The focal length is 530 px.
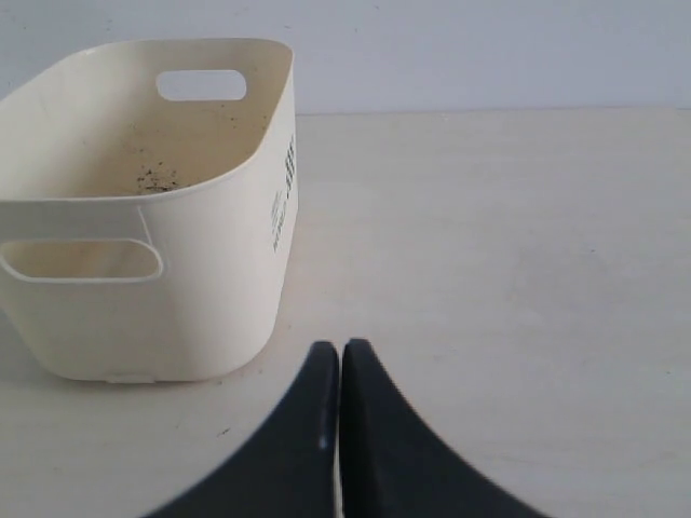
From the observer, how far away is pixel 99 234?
0.250 m

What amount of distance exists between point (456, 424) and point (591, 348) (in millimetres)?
105

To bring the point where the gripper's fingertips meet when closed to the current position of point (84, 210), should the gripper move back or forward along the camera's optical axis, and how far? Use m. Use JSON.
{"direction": "forward", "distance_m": 0.122}

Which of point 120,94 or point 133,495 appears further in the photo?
point 120,94

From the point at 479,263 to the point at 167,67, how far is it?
0.999 ft

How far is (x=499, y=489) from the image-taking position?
6.5 centimetres

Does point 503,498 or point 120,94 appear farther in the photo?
point 120,94

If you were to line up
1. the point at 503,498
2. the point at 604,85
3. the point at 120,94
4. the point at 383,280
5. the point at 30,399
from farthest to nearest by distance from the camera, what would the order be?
1. the point at 604,85
2. the point at 120,94
3. the point at 383,280
4. the point at 30,399
5. the point at 503,498

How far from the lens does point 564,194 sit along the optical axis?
47.8 centimetres

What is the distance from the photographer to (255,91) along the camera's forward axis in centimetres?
45.5

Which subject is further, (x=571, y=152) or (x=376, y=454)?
(x=571, y=152)

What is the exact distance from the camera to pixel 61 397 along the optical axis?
1.060 feet

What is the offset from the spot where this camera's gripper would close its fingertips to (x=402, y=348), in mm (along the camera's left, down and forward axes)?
(-38, 39, 221)

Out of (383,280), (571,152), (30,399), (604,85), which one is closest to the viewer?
(30,399)

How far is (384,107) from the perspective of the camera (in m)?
0.647

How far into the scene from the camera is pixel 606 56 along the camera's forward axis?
1.940 feet

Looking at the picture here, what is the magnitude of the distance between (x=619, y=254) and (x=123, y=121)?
41.9cm

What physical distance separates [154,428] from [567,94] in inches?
21.91

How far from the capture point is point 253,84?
0.452 meters

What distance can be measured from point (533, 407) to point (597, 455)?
3.8 cm

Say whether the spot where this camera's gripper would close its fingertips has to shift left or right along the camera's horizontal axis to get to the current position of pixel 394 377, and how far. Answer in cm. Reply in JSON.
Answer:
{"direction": "right", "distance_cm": 3.1}

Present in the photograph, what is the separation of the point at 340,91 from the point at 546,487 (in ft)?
1.606

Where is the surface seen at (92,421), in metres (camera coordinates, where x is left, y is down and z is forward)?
(0.144, 0.106, 0.308)

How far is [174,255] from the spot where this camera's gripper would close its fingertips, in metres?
0.164

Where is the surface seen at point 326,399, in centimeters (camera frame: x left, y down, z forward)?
(0.3, 2.7, 8.9)

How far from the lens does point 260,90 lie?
0.452 m

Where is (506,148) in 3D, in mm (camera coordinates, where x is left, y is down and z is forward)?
(-171, -93, 559)
